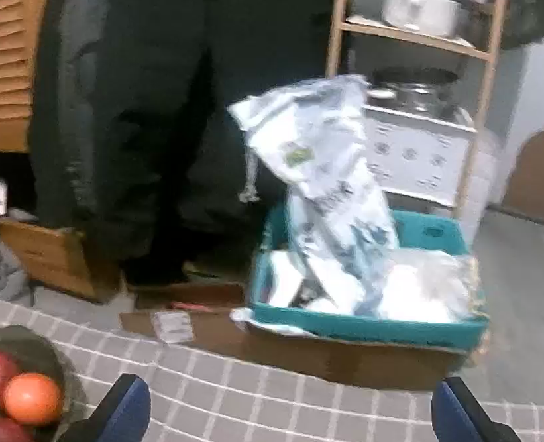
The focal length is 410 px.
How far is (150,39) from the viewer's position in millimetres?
532

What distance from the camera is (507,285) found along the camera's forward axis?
3.799ft

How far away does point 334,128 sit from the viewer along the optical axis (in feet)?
2.046

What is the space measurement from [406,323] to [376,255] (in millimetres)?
133

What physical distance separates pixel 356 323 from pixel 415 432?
0.638ft

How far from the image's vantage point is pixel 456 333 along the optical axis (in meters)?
0.531

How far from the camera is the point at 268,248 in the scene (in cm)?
66.4

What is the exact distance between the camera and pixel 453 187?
736mm

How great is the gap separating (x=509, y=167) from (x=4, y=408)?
1.728m

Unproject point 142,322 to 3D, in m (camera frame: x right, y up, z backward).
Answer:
(-0.267, -0.201, -0.787)

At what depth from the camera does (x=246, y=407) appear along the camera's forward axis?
39.3 centimetres

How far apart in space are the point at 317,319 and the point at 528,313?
2.923 feet

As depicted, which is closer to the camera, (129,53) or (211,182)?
(129,53)

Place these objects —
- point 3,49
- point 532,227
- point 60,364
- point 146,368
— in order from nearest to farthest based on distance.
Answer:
point 60,364 < point 146,368 < point 3,49 < point 532,227

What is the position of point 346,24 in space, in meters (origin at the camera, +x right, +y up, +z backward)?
(0.130, 0.361, -0.678)

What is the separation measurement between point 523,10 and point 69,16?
804 millimetres

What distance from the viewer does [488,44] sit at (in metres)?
0.633

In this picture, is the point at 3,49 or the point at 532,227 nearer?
the point at 3,49

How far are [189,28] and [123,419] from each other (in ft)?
1.877

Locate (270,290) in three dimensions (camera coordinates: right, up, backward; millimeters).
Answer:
(-2, -107, -629)

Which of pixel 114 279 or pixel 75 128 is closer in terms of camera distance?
pixel 75 128

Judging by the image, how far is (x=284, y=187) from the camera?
0.713m

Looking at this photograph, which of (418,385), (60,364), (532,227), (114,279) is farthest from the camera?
(532,227)
